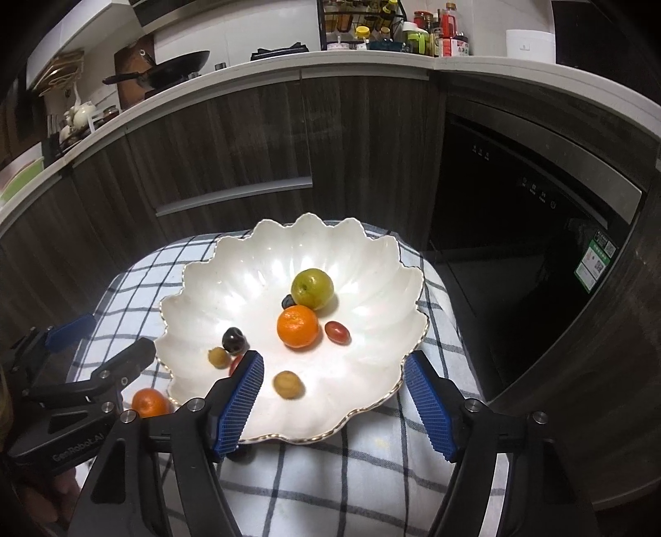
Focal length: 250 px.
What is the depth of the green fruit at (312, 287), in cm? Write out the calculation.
Actual span ≈ 4.7 cm
Edges: (293, 281), (333, 295)
Span in the image = √((333 - 293)² + (295 - 281)²) = 42 px
Depth = focal length · actual span / span in the image = 250 · 4.7 / 42 = 28.0 cm
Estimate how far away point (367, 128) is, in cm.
63.1
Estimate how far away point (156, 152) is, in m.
0.58
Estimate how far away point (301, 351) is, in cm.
26.3
